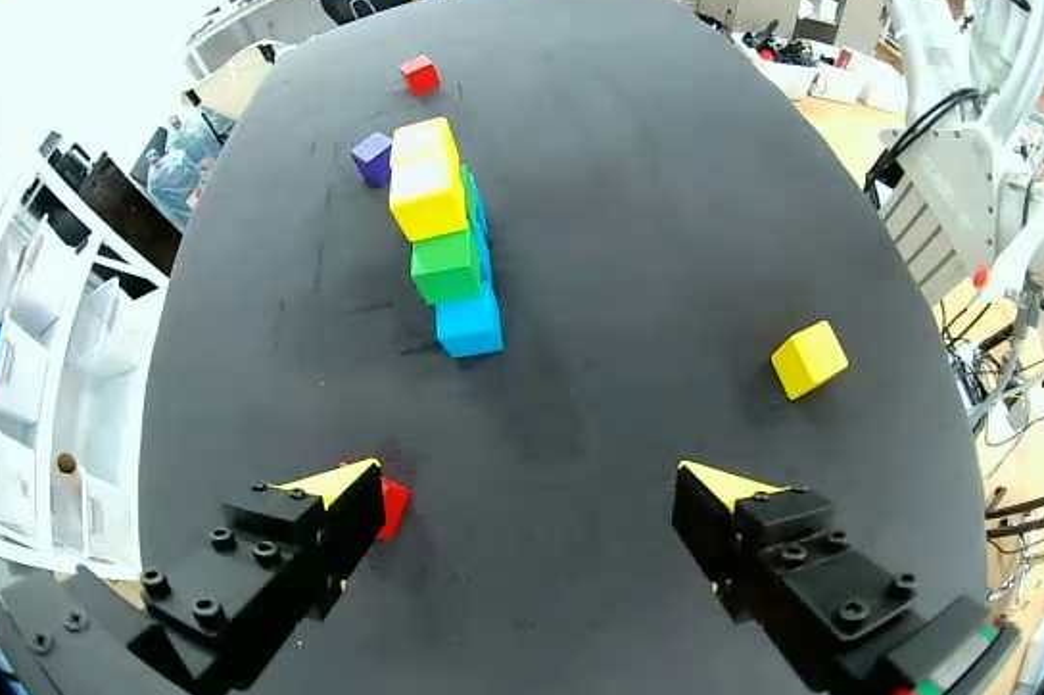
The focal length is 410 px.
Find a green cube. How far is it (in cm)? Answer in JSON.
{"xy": [446, 271], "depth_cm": 18.9}
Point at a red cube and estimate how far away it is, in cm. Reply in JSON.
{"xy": [421, 75], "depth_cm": 34.8}
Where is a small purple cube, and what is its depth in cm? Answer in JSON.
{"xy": [369, 156], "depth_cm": 28.1}
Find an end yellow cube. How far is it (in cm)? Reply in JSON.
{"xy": [421, 139], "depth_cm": 18.8}
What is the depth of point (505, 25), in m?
0.429
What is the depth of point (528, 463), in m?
0.200
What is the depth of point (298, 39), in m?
2.149
